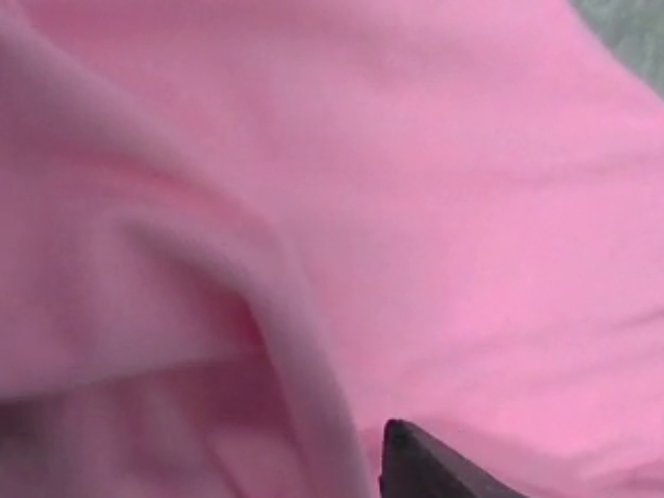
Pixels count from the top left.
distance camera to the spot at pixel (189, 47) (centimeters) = 15.6
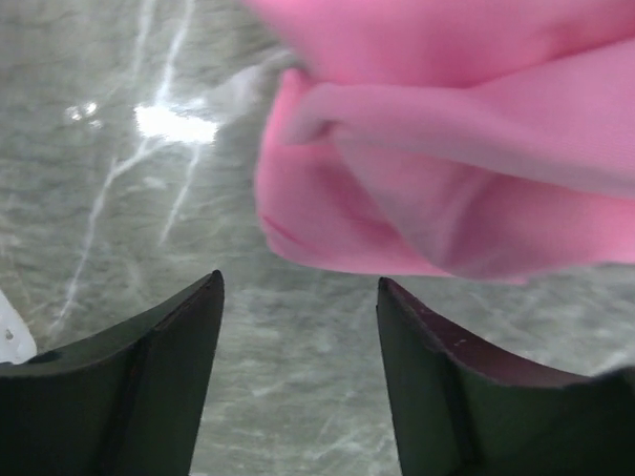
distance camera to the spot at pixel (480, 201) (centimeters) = 16.4
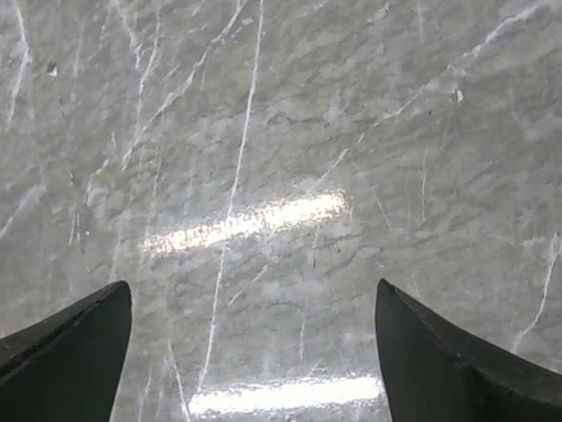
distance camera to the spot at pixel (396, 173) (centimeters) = 35.5
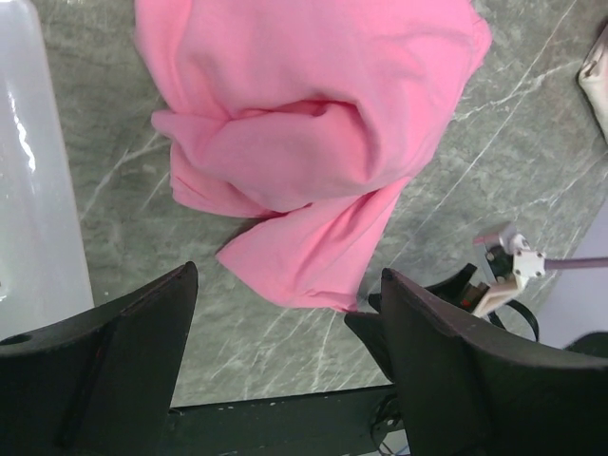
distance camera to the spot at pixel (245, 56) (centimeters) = 19.3
